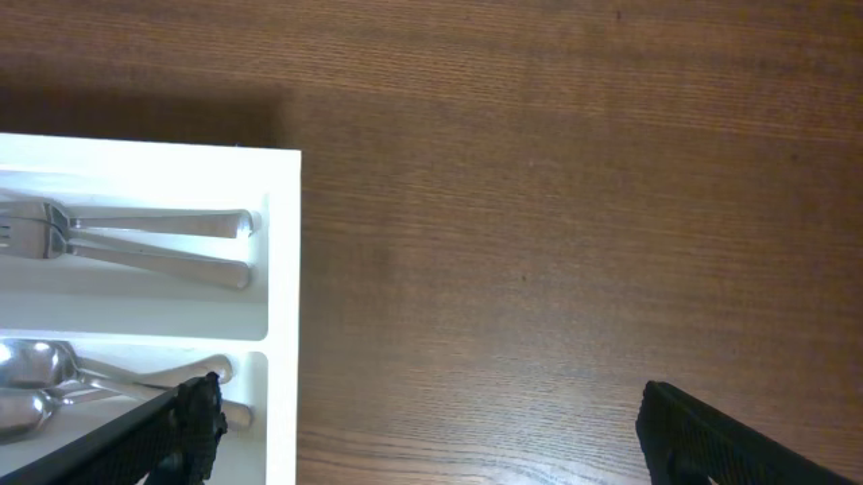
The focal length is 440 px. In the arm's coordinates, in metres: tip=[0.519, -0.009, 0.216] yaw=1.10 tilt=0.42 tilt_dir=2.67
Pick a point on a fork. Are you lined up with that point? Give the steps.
Fork: pixel (31, 237)
Going straight down, the gripper lands at: (429, 288)
Error right in the image ≈ -0.277 m
Error up in the image ≈ 0.034 m
Image right, in the arm's axes = (cos(yaw), sin(yaw)) = (cos(1.10), sin(1.10)) = (0.454, 0.891)
Image up, in the arm's axes = (-sin(yaw), cos(yaw)) = (-0.891, 0.454)
Move = error right × image right + error up × image up = -0.277 × (0.454, 0.891) + 0.034 × (-0.891, 0.454) = (-0.156, -0.231) m
Target = tip + move = (0.519, -0.009) + (-0.156, -0.231) = (0.363, -0.240) m
Length of the move = √((-0.156)² + (-0.231)²) = 0.279 m
Lined up (within 0.02 m)? 0.279 ≥ 0.02, so no
